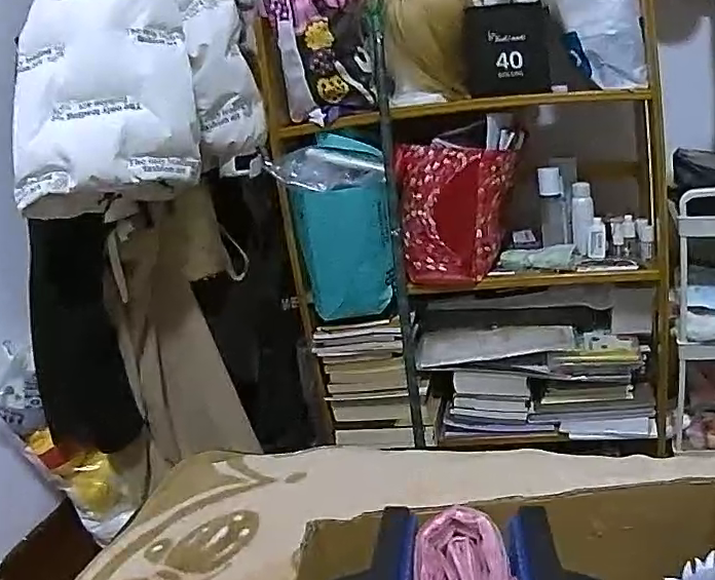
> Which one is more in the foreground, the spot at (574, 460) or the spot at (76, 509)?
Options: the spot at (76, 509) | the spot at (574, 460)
the spot at (574, 460)
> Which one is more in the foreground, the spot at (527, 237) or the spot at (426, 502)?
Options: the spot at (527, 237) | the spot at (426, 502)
the spot at (426, 502)
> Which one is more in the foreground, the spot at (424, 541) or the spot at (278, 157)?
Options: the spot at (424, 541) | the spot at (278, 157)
the spot at (424, 541)
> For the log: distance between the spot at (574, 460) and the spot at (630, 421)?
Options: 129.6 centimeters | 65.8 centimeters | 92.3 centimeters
65.8 centimeters
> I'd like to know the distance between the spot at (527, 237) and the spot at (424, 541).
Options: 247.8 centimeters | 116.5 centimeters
116.5 centimeters
